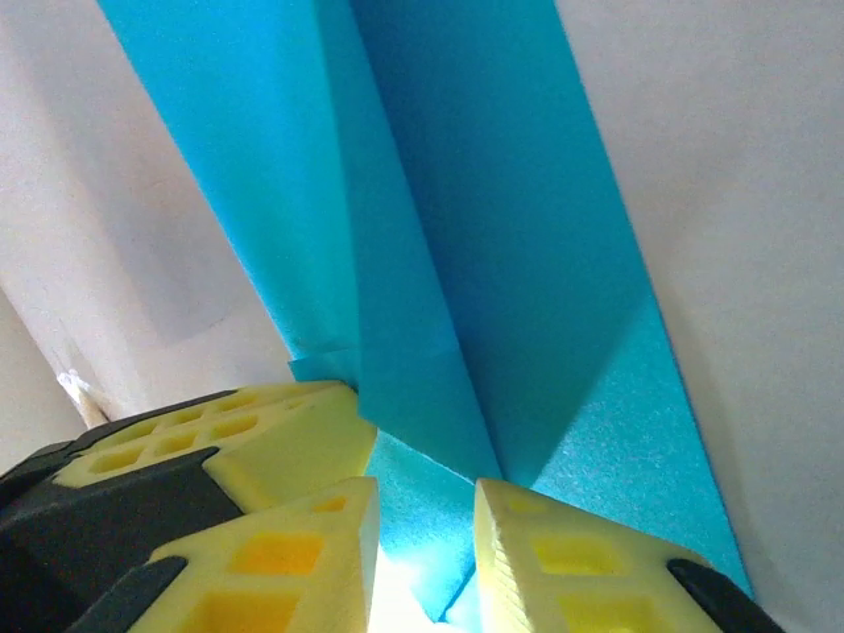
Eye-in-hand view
**Report the distance the thin cyan-turquoise paper sheet at (412, 191) lies ahead of the fingertips along the gripper's heading. I need it in inches.**
0.7 inches

**Could you tell me the side and height adjustment to line the gripper up with the thin cyan-turquoise paper sheet at (412, 191)?
A) left: 0.1 inches; down: 2.1 inches
B) left: 0.1 inches; up: 2.1 inches**
B)

